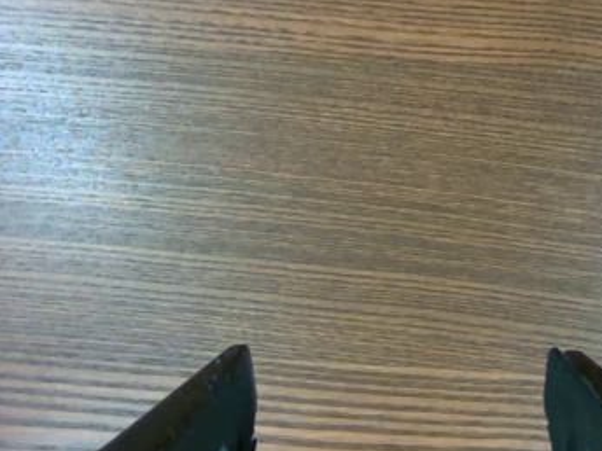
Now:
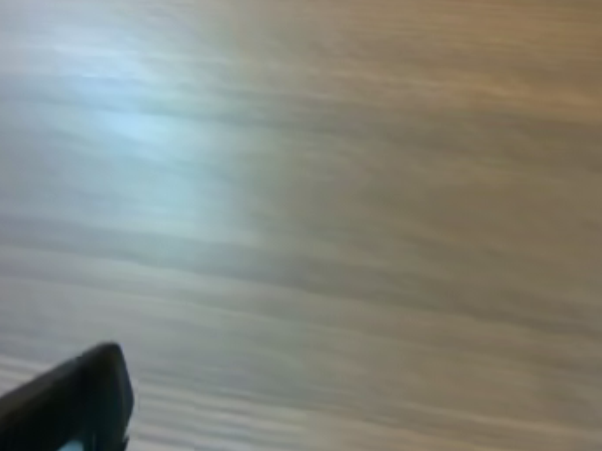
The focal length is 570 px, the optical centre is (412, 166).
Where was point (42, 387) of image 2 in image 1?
on the gripper
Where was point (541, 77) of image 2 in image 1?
[425, 19]
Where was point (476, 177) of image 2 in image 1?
[364, 123]
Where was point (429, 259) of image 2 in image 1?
[319, 208]
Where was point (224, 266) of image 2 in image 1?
[101, 229]
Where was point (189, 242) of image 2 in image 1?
[60, 206]
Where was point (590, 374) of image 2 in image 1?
[482, 311]
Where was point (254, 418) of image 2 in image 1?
[143, 384]
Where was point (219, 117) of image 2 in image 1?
[85, 71]
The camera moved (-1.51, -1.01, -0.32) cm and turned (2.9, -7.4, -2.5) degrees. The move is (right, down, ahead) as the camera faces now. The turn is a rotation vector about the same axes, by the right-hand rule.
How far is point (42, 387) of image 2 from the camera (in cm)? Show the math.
Same point in image 1: it moves with the camera, so can't triangulate
Depth by eye ~ 7.4 cm
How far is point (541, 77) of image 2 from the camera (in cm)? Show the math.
Same point in image 1: (425, 19)
Lens distortion: small
With the camera's turn undone = (425, 19) rotated by (-2.9, 7.4, 2.5) degrees = (505, 50)
Shift in x = 505 - 541 = -36 px
Pixels from centre = 505 - 412 = 93 px
Depth = (focal length * move right - pixels from centre * move ahead) / shift = (570 * (-1.51) - 93 * (-0.32)) / (-36) = (-860.7 - (-29.76)) / (-36) = -830.94 / (-36) = 23.1 cm
